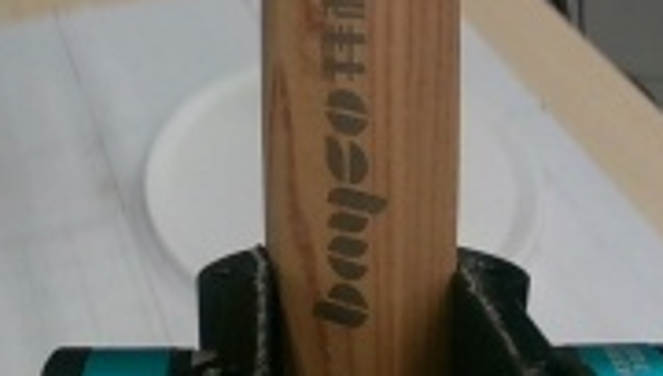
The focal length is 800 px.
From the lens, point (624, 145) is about 19.3 inches away.
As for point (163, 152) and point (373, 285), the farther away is point (163, 152).
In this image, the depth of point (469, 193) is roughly 16.8 inches.
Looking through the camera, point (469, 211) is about 16.4 inches away.
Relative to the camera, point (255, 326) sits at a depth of 3.2 inches.
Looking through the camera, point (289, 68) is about 3.5 inches away.
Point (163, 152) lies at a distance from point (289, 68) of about 14.0 inches.
